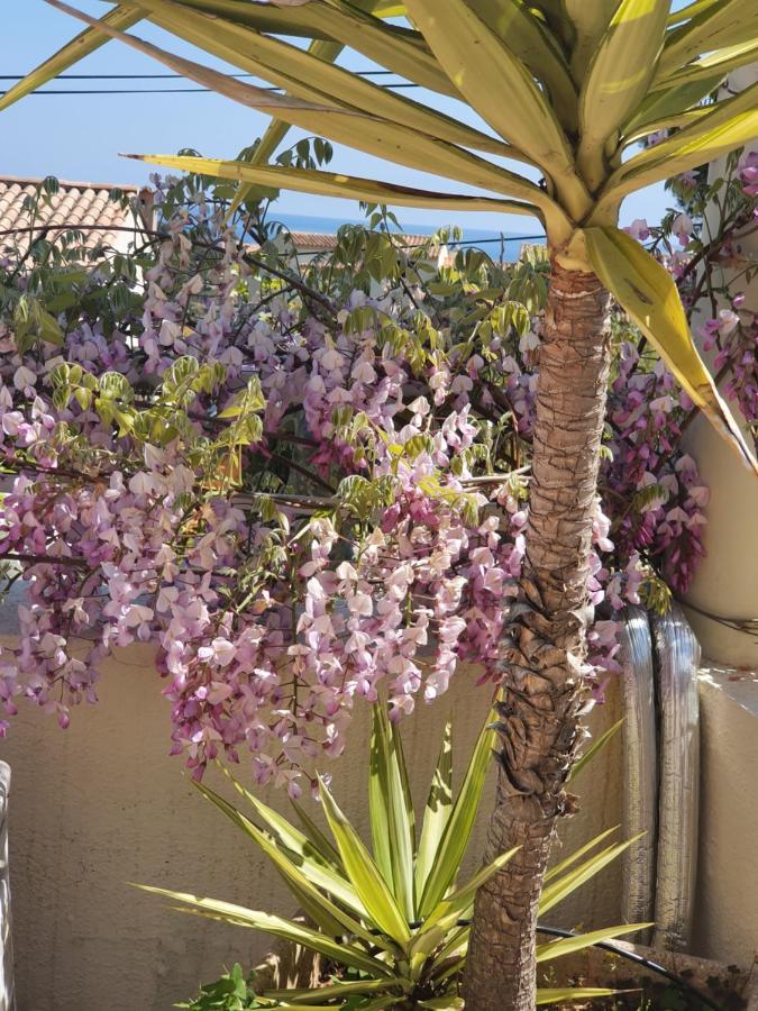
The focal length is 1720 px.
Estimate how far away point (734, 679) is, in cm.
329.5
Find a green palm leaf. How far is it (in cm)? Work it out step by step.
Location: (335, 185)
Opposite edges: (126, 155), (537, 212)
Size in the image = √((537 − 126)² + (212 − 155)²) = 415 px
Physical size ≈ 65.2 cm
Distance from the camera = focal length × physical size ÷ size in the image = 1720 × 65.2 ÷ 415 = 270.2 cm
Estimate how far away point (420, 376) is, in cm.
320.2
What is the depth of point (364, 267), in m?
3.231
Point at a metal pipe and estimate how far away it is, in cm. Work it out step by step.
Location: (677, 776)
Opposite edges: (677, 604), (677, 948)
Size in the image = 948 − 604 = 344 px
Physical size ≈ 64.4 cm
Distance from the camera = focal length × physical size ÷ size in the image = 1720 × 64.4 ÷ 344 = 322.0 cm
